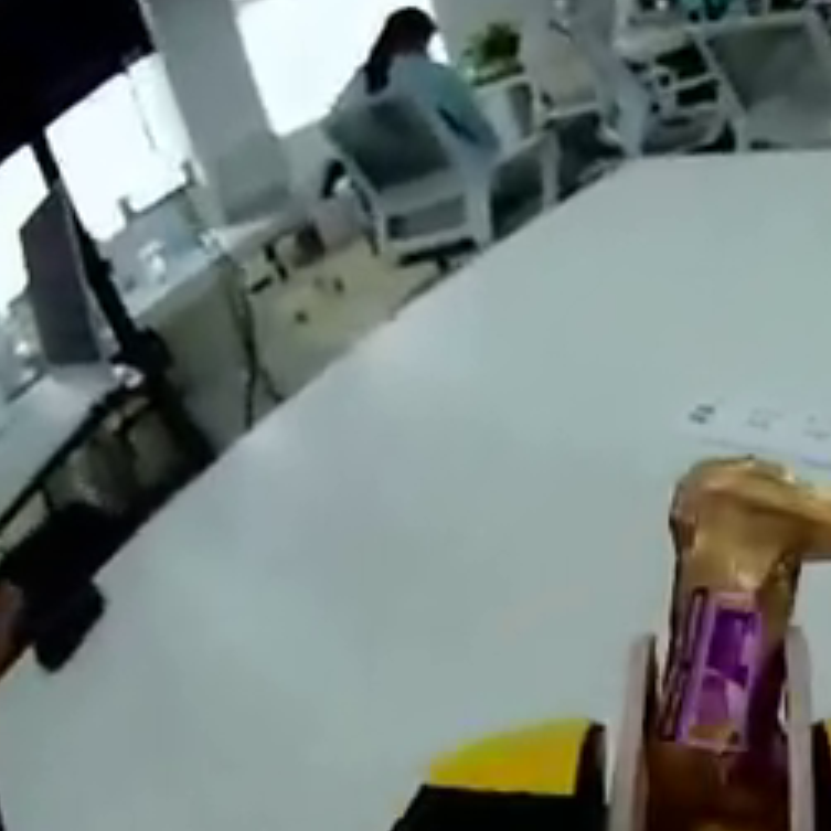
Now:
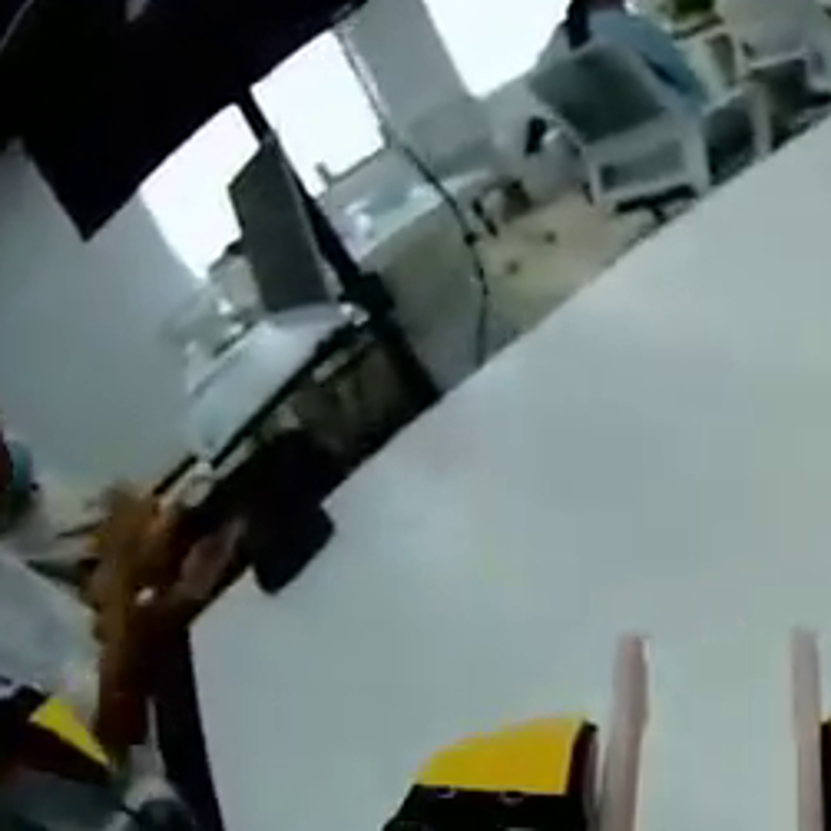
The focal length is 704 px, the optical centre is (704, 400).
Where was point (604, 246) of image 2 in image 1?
[386, 298]
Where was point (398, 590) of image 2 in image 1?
[166, 670]
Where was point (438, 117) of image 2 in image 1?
[241, 155]
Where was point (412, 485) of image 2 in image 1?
[178, 558]
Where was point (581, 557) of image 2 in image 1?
[328, 641]
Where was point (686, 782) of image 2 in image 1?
out of view
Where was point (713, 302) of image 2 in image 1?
[467, 374]
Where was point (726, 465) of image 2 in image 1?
[465, 548]
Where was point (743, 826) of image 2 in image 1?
out of view
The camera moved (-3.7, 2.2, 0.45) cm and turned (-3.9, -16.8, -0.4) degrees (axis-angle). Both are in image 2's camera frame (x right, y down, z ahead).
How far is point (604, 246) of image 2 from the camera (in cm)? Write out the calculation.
Same point in image 1: (386, 298)
Lens distortion: too large to triangulate
Depth by eye ≈ 336.4 cm
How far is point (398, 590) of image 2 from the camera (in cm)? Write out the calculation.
Same point in image 1: (166, 670)
Lens distortion: too large to triangulate
Depth by eye ≈ 47.7 cm
